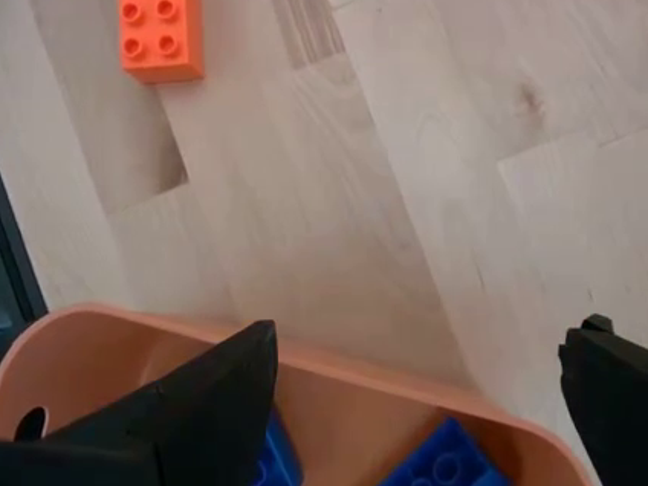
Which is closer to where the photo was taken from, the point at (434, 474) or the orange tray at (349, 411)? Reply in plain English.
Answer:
The point at (434, 474) is closest.
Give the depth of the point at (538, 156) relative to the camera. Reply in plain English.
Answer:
The point at (538, 156) sits about 22.9 cm away.
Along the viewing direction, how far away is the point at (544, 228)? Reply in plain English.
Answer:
Estimated at 22.8 cm.
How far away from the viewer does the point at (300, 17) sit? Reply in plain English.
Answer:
About 24.7 cm.
